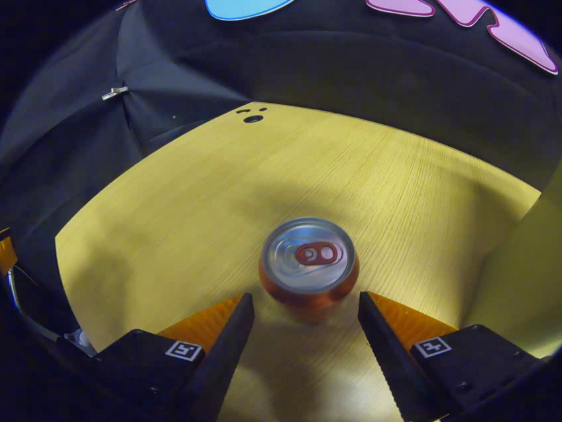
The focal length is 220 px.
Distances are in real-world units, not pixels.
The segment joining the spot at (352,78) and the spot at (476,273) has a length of 458 millimetres.
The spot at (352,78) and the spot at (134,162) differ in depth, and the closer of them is the spot at (352,78).
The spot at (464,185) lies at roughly 267 millimetres from the camera.
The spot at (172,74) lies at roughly 482 millimetres from the camera.
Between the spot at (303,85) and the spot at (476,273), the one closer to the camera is the spot at (476,273).
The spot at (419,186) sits 280 millimetres from the camera.
